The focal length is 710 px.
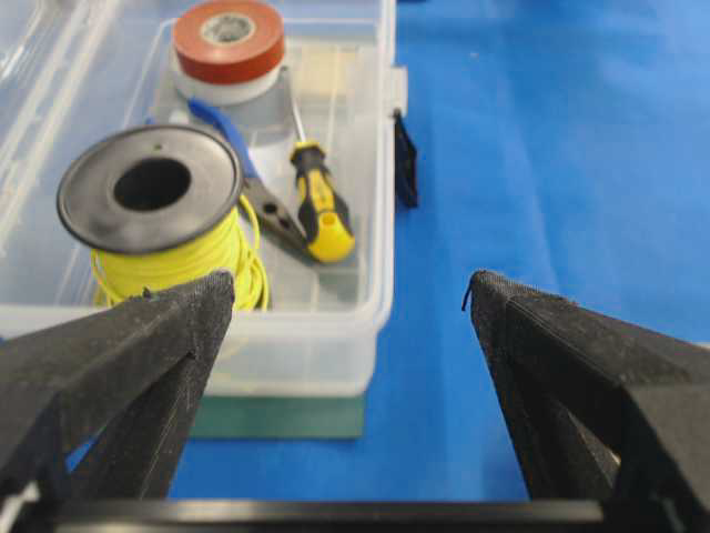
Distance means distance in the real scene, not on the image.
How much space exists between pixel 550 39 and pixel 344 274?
0.894 feet

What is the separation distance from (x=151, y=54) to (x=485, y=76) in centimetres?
23.8

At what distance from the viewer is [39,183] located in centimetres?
34.8

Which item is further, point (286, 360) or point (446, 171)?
point (446, 171)

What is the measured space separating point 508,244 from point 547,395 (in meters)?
0.270

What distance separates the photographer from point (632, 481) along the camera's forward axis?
89mm

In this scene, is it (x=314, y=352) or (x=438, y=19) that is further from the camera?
(x=438, y=19)

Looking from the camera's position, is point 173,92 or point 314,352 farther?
point 173,92

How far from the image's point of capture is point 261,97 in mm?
473

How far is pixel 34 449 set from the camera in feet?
0.291

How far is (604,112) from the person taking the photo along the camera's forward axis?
46.8cm

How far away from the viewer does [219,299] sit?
0.513 feet

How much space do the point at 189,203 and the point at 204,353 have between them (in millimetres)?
160

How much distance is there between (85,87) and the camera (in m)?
0.401

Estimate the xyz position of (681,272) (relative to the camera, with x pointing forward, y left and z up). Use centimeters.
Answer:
(38.2, -18.4, -0.6)

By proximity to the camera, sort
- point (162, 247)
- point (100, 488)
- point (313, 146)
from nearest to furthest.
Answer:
point (100, 488) < point (162, 247) < point (313, 146)

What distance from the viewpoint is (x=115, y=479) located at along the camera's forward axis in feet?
0.407

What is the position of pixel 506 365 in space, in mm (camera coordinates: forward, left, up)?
(142, -33, -21)

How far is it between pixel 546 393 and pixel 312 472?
199 mm

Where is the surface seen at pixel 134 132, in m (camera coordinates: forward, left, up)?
(0.326, 0.096, 0.060)

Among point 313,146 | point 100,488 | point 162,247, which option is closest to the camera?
point 100,488

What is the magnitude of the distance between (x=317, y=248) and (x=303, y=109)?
5.40 inches

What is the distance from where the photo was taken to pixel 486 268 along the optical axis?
1.266ft
